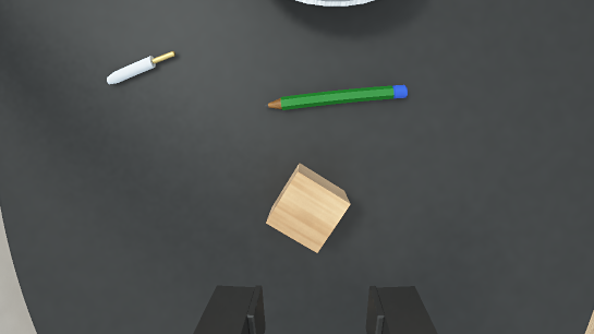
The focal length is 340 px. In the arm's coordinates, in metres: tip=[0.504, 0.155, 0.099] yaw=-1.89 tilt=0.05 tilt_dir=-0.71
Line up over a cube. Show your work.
Cube: at (308, 209)
Going straight down, the gripper lands at: (312, 223)
Error right in the image ≈ -0.003 m
Error up in the image ≈ 0.009 m
Image right, in the arm's axes = (cos(yaw), sin(yaw)) = (cos(-1.89), sin(-1.89)) = (-0.314, -0.949)
Image up, in the arm's axes = (-sin(yaw), cos(yaw)) = (0.949, -0.314)
Move = error right * image right + error up * image up = -0.003 * (-0.314, -0.949) + 0.009 * (0.949, -0.314) = (0.009, 0.000) m
Goal = tip + move = (0.504, 0.155) + (0.009, 0.000) = (0.513, 0.155) m
Length of the move = sqrt(0.009^2 + 0.000^2) = 0.009 m
Lined up before the move (within 0.02 m)? 0.009 < 0.02, so yes
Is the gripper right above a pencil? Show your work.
Pencil: at (339, 97)
Going straight down, the gripper lands at: (312, 223)
Error right in the image ≈ 0.018 m
Error up in the image ≈ 0.076 m
Image right, in the arm's axes = (cos(yaw), sin(yaw)) = (cos(-1.89), sin(-1.89)) = (-0.314, -0.949)
Image up, in the arm's axes = (-sin(yaw), cos(yaw)) = (0.949, -0.314)
Move = error right * image right + error up * image up = 0.018 * (-0.314, -0.949) + 0.076 * (0.949, -0.314) = (0.066, -0.041) m
Goal = tip + move = (0.504, 0.155) + (0.066, -0.041) = (0.570, 0.114) m
Length of the move = sqrt(0.066^2 + (-0.041)^2) = 0.078 m
Lined up (within 0.02 m)? 0.078 >= 0.02, so no
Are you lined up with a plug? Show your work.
Plug: at (137, 68)
Going straight down, the gripper lands at: (312, 223)
Error right in the image ≈ -0.126 m
Error up in the image ≈ 0.104 m
Image right, in the arm's axes = (cos(yaw), sin(yaw)) = (cos(-1.89), sin(-1.89)) = (-0.314, -0.949)
Image up, in the arm's axes = (-sin(yaw), cos(yaw)) = (0.949, -0.314)
Move = error right * image right + error up * image up = -0.126 * (-0.314, -0.949) + 0.104 * (0.949, -0.314) = (0.138, 0.087) m
Goal = tip + move = (0.504, 0.155) + (0.138, 0.087) = (0.642, 0.242) m
Length of the move = sqrt(0.138^2 + 0.087^2) = 0.163 m
Lined up (within 0.02 m)? 0.163 >= 0.02, so no
